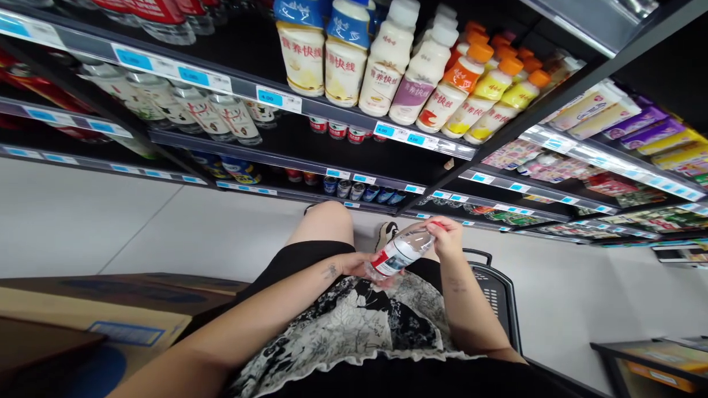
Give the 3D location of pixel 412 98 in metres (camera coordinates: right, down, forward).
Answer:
(0.113, -0.261, 0.343)

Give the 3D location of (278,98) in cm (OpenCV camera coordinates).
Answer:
(-14.1, -26.2, 41.2)

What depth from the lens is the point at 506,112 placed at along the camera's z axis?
0.319 meters

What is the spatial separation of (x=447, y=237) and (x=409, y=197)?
2.042 feet

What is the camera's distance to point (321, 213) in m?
0.507

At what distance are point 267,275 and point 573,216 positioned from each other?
1412 mm

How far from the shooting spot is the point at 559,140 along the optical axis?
324mm

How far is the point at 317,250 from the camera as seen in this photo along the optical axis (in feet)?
1.505

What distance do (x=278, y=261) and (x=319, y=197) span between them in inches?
25.83

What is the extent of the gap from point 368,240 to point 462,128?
814 mm

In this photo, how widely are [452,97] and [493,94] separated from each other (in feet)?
0.260

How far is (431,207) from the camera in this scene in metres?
1.053

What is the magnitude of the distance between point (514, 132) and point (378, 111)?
31.0 centimetres

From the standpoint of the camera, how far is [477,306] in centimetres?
27.0

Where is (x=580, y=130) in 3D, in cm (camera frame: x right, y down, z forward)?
(50.3, -20.8, 30.2)

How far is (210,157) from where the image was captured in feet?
2.737

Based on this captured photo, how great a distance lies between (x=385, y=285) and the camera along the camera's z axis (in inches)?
13.48

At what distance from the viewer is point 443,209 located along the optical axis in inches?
41.59
